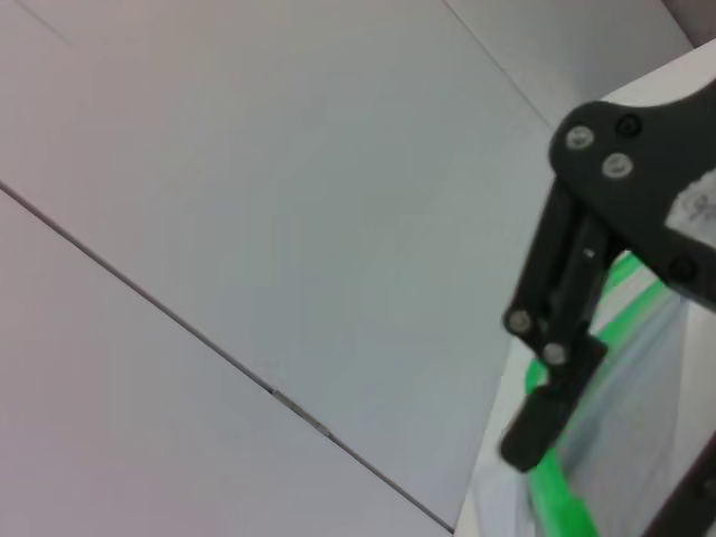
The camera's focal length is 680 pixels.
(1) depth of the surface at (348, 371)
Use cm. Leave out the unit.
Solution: 44.0
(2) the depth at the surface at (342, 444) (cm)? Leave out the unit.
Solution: 42.6
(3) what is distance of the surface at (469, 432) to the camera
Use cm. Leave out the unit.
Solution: 49.5
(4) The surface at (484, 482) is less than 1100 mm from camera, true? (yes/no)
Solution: yes
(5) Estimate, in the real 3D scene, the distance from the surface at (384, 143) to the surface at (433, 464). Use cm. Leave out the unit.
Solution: 23.1
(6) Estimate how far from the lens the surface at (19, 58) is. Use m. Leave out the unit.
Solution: 0.358
